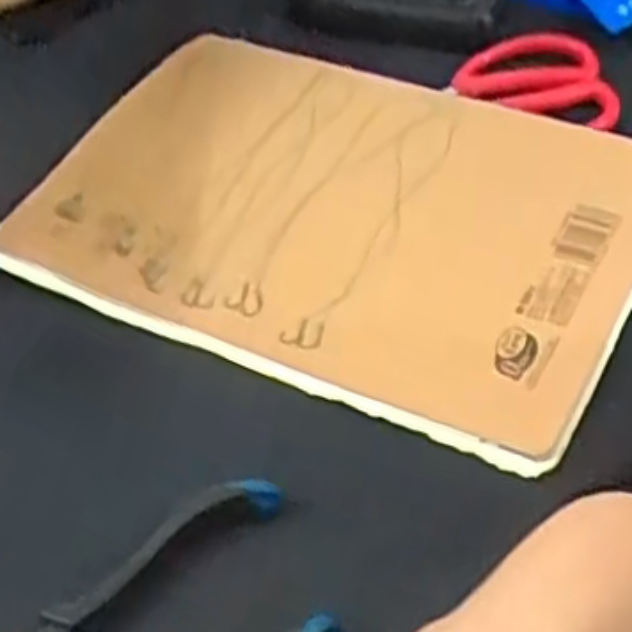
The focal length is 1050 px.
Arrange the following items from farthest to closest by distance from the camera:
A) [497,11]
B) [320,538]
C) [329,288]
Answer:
[497,11] > [329,288] > [320,538]

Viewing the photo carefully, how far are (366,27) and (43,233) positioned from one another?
9.42 inches

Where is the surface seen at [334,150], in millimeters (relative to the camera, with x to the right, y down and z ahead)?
(9, -76, 487)

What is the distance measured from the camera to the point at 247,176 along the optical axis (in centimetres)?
47.7

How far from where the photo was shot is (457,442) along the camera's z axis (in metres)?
0.381

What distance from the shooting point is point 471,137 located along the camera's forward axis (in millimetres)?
489

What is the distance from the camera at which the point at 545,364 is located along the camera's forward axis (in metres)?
0.395

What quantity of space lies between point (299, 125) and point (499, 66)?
11.5 centimetres

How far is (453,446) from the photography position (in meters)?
0.381

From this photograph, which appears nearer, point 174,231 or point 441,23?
point 174,231

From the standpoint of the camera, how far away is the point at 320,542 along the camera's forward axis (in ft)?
1.168

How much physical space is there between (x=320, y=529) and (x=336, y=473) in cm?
2.4

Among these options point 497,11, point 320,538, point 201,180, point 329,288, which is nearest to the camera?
point 320,538

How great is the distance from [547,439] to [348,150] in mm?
178

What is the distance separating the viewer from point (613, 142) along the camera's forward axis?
48.3cm

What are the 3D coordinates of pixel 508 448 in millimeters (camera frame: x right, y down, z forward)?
(69, 48, 374)

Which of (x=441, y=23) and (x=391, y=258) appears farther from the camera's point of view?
(x=441, y=23)

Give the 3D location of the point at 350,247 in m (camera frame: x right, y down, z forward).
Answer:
(0.015, -0.029, 0.447)

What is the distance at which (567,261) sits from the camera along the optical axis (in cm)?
43.3

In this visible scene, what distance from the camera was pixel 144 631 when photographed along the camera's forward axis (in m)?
0.327

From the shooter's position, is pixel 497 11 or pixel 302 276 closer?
pixel 302 276

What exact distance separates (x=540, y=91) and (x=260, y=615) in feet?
1.029

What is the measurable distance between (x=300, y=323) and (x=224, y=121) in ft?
0.428
